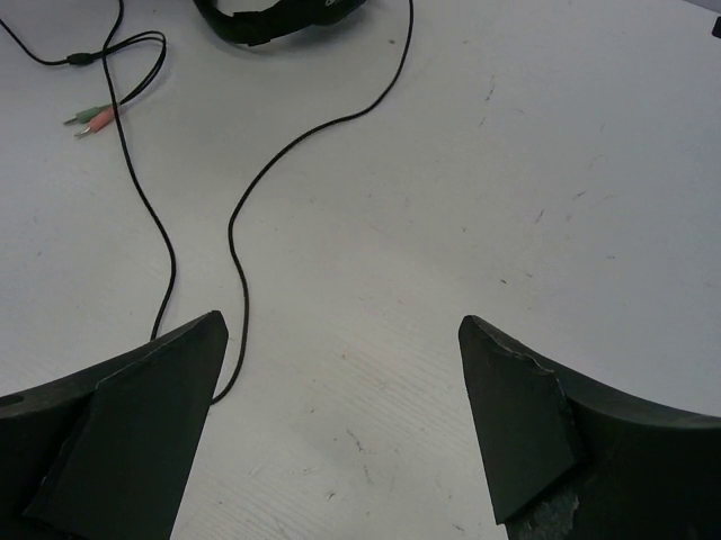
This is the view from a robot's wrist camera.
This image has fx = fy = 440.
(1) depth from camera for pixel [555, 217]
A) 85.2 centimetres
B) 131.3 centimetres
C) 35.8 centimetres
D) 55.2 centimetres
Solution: C
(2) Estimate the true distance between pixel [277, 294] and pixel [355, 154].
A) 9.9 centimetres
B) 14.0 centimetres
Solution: B
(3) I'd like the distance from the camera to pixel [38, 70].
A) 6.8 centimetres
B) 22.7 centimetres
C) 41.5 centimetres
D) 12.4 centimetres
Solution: C
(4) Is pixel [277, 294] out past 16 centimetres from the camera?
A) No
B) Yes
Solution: B
